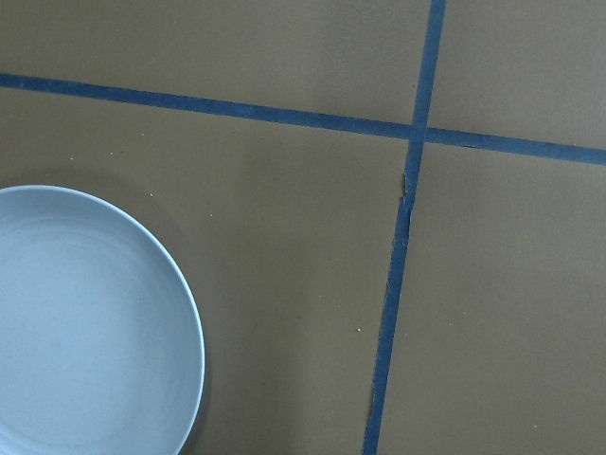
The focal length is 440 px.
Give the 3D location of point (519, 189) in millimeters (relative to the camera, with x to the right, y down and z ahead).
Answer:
(147, -25, 298)

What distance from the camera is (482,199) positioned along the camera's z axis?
30.0 cm

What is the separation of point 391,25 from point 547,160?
0.141m

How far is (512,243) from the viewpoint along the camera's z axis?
30.0cm

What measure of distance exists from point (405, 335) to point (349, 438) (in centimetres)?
8.4

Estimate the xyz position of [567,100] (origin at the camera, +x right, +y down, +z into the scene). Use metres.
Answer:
(0.178, -0.084, 0.295)

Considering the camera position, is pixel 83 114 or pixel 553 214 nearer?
pixel 553 214

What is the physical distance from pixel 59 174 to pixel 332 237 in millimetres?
205

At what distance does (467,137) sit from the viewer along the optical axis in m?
0.300

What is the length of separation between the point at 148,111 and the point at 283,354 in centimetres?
19.9

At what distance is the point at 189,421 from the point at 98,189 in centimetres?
17.6

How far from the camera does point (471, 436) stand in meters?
0.305

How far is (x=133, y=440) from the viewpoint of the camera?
305mm

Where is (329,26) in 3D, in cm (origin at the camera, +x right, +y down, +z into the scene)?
(1.7, -13.9, 30.4)

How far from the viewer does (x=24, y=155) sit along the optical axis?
322mm

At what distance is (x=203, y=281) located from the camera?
1.034 feet

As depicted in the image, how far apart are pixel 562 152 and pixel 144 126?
0.291m

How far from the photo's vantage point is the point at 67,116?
12.53 inches

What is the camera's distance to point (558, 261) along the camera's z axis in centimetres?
29.8
